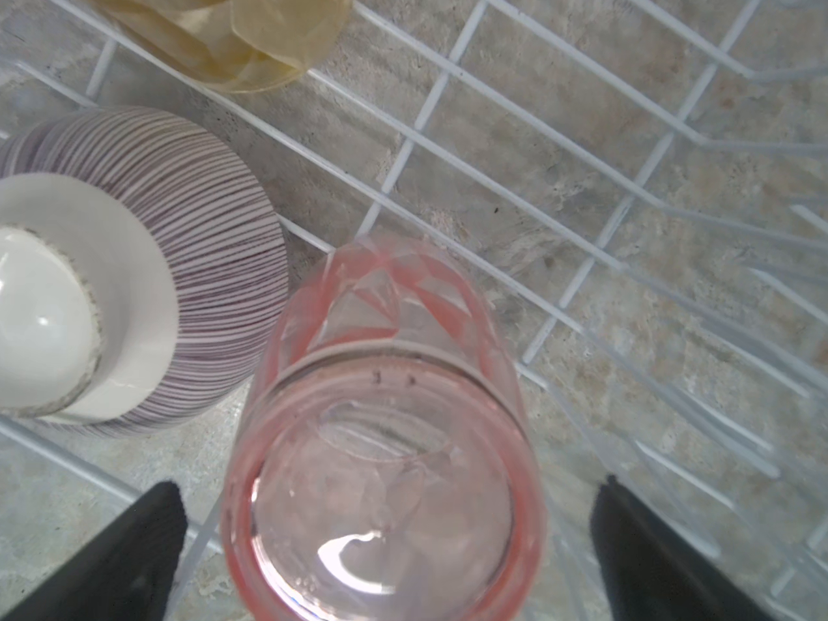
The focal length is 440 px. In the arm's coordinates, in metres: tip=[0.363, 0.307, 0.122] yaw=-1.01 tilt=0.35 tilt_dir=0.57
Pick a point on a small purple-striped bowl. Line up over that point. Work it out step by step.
Small purple-striped bowl: pixel (101, 266)
Where the gripper would land: (382, 508)
Offset right in the picture ≈ -0.072 m
Offset up in the picture ≈ 0.047 m
Picture right, in the arm's axes = (cos(yaw), sin(yaw)) = (cos(-1.01), sin(-1.01)) = (0.532, -0.847)
Picture up, in the arm's axes = (-sin(yaw), cos(yaw)) = (0.847, 0.532)
Move = offset right × picture right + offset up × picture up = -0.072 × (0.532, -0.847) + 0.047 × (0.847, 0.532) = (0.002, 0.086) m
Target = tip + move = (0.363, 0.307) + (0.002, 0.086) = (0.365, 0.393) m
Distance to move = √(0.002² + 0.086²) = 0.086 m
Lined up before moving (within 0.02 m)? 0.086 ≥ 0.02, so no
